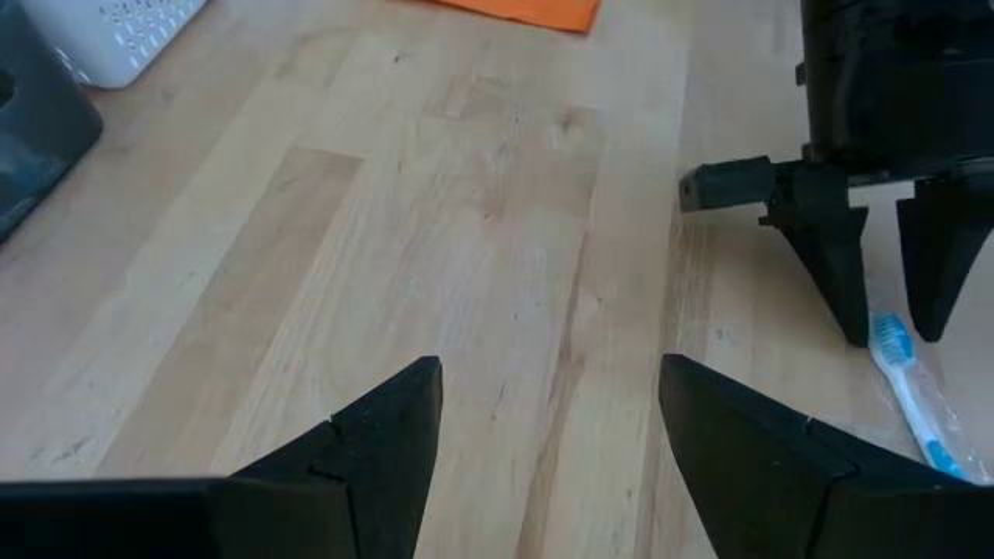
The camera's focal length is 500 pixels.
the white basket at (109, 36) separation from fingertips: 35.9cm
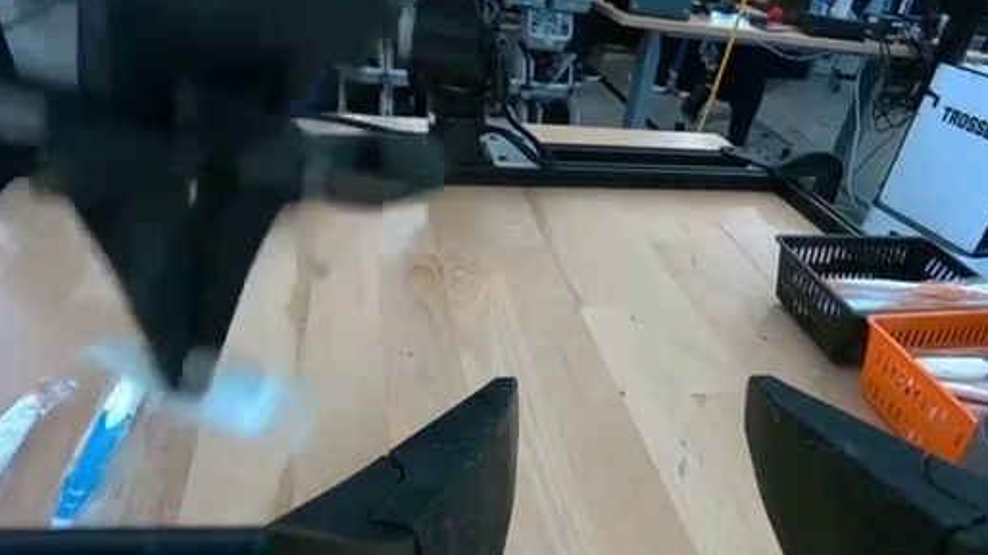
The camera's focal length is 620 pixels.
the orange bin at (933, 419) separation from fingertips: 32.5cm
